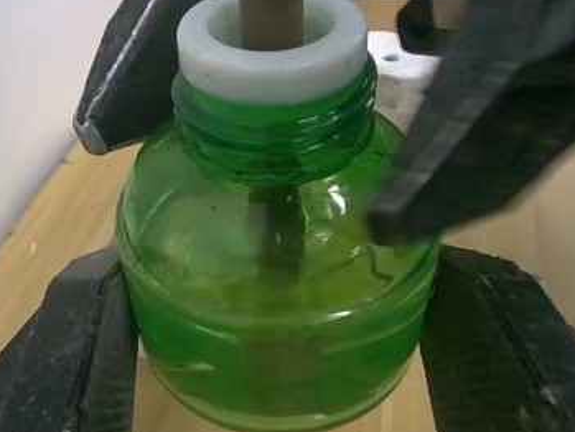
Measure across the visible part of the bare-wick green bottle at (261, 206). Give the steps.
Physical span ~ 5.5 cm
Edge pixels: (196, 5), (333, 425)
Span in the image = sqrt((333 - 196)**2 + (425 - 5)**2) = 442 px
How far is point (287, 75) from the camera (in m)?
0.07
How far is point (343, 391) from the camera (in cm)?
8.2
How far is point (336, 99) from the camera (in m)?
0.07
